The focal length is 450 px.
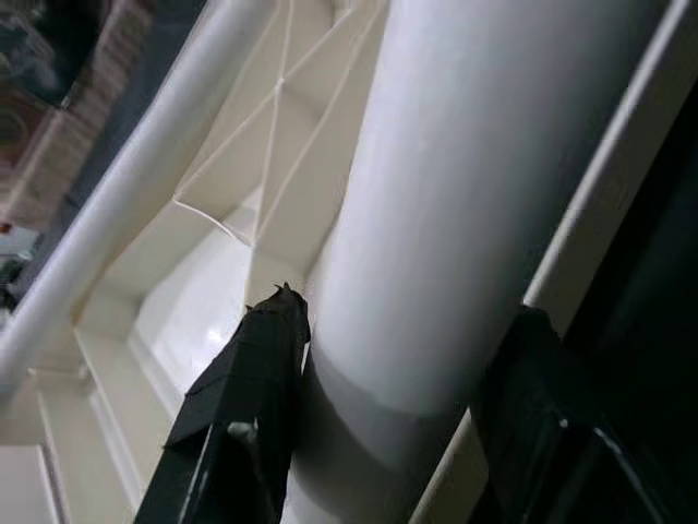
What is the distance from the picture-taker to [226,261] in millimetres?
231

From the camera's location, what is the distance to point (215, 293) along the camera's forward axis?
23.2cm

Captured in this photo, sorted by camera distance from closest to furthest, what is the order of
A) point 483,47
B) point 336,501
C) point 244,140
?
point 483,47
point 336,501
point 244,140

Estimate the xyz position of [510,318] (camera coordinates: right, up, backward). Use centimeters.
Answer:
(2.4, -0.9, -6.7)

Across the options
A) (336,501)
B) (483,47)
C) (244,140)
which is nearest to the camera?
(483,47)

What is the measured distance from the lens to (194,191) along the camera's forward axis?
221 mm

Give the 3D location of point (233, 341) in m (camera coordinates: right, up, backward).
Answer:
(-0.020, -0.014, -0.075)

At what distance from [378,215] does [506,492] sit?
4.6cm

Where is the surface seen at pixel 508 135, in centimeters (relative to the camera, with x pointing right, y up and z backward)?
(1.9, 1.5, -5.4)

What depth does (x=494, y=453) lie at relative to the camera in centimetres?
7.0

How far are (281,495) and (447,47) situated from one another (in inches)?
2.65

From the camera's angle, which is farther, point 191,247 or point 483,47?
point 191,247

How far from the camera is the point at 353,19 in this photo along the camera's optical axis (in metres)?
0.189

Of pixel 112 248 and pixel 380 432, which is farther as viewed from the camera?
pixel 112 248

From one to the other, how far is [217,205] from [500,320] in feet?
0.629

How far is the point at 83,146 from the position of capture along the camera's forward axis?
0.848 meters

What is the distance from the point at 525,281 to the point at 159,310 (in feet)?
0.810

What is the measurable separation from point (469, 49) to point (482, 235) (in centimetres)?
2.3

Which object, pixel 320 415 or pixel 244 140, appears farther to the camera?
pixel 244 140

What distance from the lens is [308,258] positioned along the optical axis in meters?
0.186

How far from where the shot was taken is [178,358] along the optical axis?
0.234 meters

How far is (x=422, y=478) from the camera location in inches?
3.00
